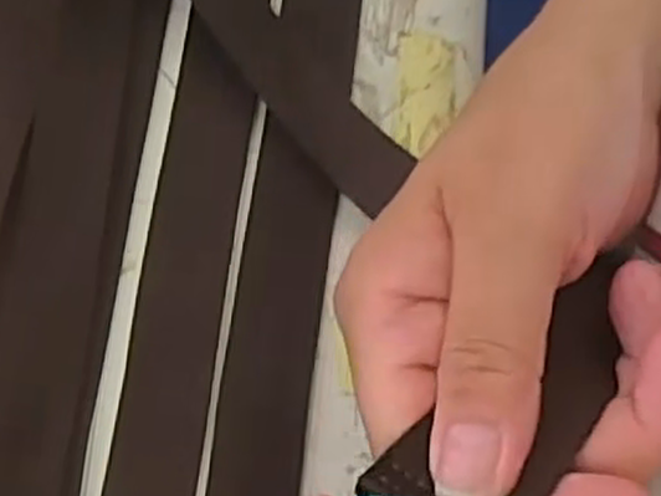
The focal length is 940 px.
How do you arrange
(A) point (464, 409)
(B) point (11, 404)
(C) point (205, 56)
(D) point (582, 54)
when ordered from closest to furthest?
(A) point (464, 409), (D) point (582, 54), (B) point (11, 404), (C) point (205, 56)

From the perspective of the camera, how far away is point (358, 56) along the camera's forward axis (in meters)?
0.406

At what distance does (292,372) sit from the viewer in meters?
0.371

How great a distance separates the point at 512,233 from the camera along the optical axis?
222 mm

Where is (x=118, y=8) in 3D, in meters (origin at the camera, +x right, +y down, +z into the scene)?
(-0.087, -0.099, 0.383)

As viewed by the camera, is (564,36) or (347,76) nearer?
(564,36)

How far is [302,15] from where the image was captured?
404mm

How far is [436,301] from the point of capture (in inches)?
9.11

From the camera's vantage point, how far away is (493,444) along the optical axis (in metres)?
0.213

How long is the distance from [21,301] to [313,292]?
114mm

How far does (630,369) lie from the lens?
23.2 centimetres

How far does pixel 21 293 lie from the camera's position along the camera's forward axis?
35.1cm

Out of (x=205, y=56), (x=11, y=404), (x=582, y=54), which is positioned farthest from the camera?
(x=205, y=56)

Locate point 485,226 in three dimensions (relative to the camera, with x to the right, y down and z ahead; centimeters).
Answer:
(3.5, -0.5, 22.2)

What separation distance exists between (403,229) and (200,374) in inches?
6.25

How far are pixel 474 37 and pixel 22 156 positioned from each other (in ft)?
0.638

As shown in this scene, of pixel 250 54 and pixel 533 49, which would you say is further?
pixel 250 54

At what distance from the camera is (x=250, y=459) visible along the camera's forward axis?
362 millimetres

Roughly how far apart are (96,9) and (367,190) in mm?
135

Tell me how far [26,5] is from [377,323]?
0.239m

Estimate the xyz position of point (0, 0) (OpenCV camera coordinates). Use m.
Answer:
(-0.138, -0.104, 0.386)

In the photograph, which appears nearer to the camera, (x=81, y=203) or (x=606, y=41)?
(x=606, y=41)

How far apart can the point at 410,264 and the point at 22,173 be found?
0.193m
